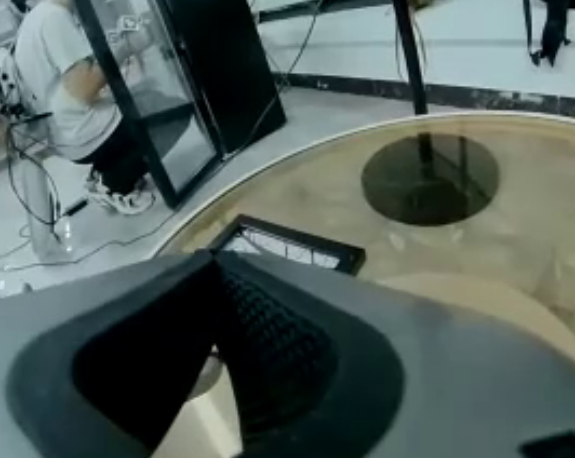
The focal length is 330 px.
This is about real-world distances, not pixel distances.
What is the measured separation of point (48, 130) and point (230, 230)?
1196mm

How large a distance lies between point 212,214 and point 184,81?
107.4 cm

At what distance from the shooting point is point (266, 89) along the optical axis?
1.505 m

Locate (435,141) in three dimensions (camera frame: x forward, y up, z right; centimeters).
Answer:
(45.3, 11.0, 21.3)

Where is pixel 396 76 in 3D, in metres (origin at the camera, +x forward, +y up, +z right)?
(1.413, 0.663, 0.537)

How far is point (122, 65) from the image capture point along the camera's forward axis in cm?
96.1

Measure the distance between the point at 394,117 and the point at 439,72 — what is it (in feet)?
0.920

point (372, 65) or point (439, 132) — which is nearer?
point (439, 132)

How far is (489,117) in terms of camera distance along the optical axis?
40.6 cm

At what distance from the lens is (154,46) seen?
1077 millimetres

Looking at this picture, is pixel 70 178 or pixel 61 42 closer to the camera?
pixel 61 42

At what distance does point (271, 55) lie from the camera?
1.991 m

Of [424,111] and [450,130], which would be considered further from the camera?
[424,111]

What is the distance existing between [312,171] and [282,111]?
123.6 centimetres

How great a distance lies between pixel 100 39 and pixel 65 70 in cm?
21.1

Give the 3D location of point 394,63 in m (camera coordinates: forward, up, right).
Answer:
(1.368, 0.709, 0.522)

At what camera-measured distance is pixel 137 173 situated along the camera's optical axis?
137.5 centimetres

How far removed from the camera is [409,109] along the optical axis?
1.424m

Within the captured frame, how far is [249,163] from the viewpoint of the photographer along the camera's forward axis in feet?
4.906

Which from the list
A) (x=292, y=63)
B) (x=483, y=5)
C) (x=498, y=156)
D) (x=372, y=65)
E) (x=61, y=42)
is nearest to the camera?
(x=498, y=156)

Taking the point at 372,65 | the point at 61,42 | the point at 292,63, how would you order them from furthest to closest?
the point at 292,63
the point at 372,65
the point at 61,42

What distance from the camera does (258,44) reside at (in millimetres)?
1356

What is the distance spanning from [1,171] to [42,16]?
2.532 metres
